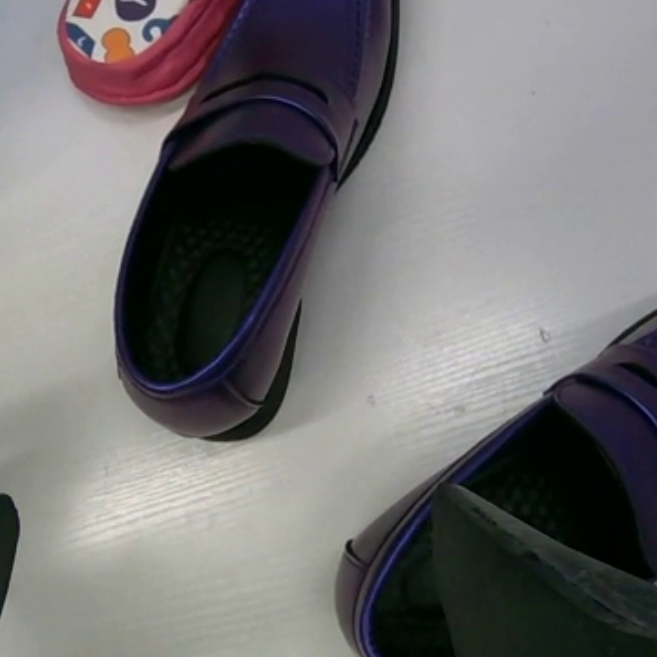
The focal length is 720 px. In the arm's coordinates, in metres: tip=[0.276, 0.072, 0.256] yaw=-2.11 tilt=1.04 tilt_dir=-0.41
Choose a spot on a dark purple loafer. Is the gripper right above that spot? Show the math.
Dark purple loafer: pixel (285, 112)
Spot straight below the gripper: (339, 518)
Offset right in the picture ≈ -0.006 m
Offset up in the picture ≈ 0.169 m
Picture right, in the arm's axes = (cos(yaw), sin(yaw)) = (cos(-2.11), sin(-2.11)) = (-0.513, -0.858)
Picture up, in the arm's axes = (-sin(yaw), cos(yaw)) = (0.858, -0.513)
Move = offset right × picture right + offset up × picture up = -0.006 × (-0.513, -0.858) + 0.169 × (0.858, -0.513) = (0.148, -0.082) m
Target = tip + move = (0.276, 0.072) + (0.148, -0.082) = (0.424, -0.010) m
Distance to move = √(0.148² + (-0.082)²) = 0.169 m
Lined up (within 0.02 m)? 0.169 ≥ 0.02, so no
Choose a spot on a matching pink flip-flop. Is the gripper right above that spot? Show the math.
Matching pink flip-flop: pixel (143, 33)
Spot straight below the gripper: (339, 518)
Offset right in the picture ≈ -0.089 m
Offset up in the picture ≈ 0.256 m
Picture right, in the arm's axes = (cos(yaw), sin(yaw)) = (cos(-2.11), sin(-2.11)) = (-0.513, -0.858)
Picture up, in the arm's axes = (-sin(yaw), cos(yaw)) = (0.858, -0.513)
Move = offset right × picture right + offset up × picture up = -0.089 × (-0.513, -0.858) + 0.256 × (0.858, -0.513) = (0.265, -0.055) m
Target = tip + move = (0.276, 0.072) + (0.265, -0.055) = (0.541, 0.017) m
Distance to move = √(0.265² + (-0.055)²) = 0.271 m
Lined up (within 0.02 m)? 0.271 ≥ 0.02, so no
